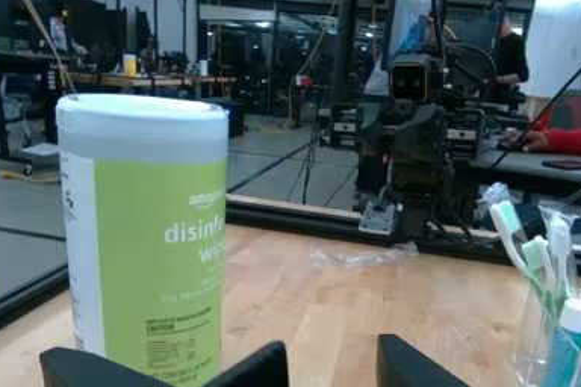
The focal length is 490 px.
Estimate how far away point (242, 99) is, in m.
5.116
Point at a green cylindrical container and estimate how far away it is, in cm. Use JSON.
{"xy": [142, 144], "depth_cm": 28.4}
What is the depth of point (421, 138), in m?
0.543
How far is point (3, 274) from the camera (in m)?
2.578
